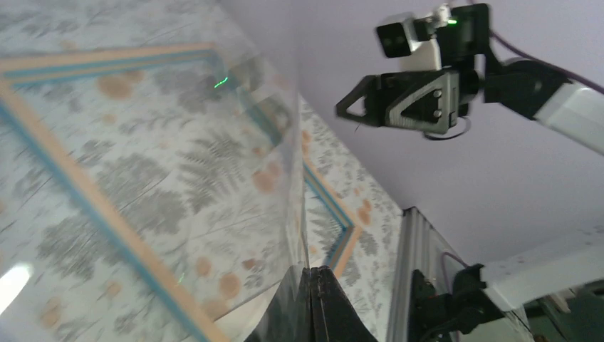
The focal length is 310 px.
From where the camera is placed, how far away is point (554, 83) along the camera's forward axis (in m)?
0.345

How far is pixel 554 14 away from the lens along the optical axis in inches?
21.33

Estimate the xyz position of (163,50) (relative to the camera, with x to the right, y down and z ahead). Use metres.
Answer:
(-0.219, -0.188, 0.480)

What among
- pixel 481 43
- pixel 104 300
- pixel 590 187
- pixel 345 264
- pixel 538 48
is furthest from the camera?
pixel 590 187

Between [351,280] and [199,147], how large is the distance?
32.3 cm

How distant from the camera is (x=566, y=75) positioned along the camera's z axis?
0.343 meters

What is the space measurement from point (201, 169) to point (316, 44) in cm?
43.3

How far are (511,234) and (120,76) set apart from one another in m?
0.913

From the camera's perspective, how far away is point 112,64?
1.319 feet

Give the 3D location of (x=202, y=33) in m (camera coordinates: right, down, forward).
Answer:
(-0.191, -0.259, 0.580)

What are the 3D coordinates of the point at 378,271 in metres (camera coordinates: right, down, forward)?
(0.142, 0.191, 0.578)

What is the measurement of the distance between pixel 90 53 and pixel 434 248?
800mm

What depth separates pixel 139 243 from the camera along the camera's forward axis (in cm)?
31.5

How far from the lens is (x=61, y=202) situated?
287 mm

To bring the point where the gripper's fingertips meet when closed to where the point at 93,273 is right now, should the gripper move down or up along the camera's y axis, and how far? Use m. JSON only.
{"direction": "down", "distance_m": 0.060}

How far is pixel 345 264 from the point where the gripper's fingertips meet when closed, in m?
0.438

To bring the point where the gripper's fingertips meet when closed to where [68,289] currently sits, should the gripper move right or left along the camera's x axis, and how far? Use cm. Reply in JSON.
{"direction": "left", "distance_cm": 20.1}

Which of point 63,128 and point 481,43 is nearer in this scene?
point 63,128

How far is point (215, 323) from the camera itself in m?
0.328

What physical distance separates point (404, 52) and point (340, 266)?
12.76 inches

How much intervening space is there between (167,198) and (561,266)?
533 millimetres

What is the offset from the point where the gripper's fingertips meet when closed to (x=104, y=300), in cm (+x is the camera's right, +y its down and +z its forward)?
(-17.9, 8.1, 17.6)

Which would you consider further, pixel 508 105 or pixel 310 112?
pixel 310 112

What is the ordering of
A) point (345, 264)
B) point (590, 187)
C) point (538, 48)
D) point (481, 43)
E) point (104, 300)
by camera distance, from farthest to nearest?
point (590, 187) → point (538, 48) → point (345, 264) → point (481, 43) → point (104, 300)

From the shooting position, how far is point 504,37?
58.1cm

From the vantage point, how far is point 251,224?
0.429 metres
